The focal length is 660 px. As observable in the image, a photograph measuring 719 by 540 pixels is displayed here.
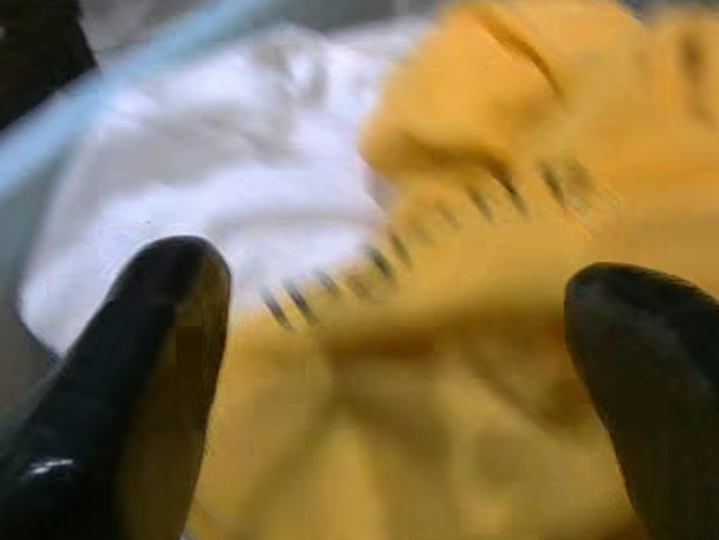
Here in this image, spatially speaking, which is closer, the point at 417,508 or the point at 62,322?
the point at 417,508

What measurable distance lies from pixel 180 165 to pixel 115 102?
0.142ft

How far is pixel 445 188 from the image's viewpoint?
23.5 centimetres

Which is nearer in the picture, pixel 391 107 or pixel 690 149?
pixel 690 149

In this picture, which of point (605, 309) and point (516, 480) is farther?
point (516, 480)

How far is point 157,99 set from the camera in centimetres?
28.6

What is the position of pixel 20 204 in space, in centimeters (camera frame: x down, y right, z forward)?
(-2.7, -14.1, 27.0)

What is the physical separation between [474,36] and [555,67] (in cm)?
3.9

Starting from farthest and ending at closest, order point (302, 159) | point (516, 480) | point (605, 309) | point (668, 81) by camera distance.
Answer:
1. point (302, 159)
2. point (668, 81)
3. point (516, 480)
4. point (605, 309)

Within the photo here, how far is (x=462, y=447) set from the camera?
0.540 ft

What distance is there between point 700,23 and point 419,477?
0.211 meters

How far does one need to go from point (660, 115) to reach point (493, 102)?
6.3cm

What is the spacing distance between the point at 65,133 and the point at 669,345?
0.272 m

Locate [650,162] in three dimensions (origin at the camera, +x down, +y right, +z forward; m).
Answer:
(-0.032, 0.086, 0.192)

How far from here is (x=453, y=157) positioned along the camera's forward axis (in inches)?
9.49

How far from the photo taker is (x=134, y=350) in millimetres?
68

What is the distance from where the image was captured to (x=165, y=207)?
26.9cm

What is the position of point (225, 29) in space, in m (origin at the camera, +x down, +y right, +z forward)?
(-0.122, -0.069, 0.331)

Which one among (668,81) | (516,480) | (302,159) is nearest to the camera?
(516,480)

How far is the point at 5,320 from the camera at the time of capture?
27.9cm

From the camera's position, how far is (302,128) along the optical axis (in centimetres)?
29.4

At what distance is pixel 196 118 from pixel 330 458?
170 mm

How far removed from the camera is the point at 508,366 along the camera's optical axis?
0.169m
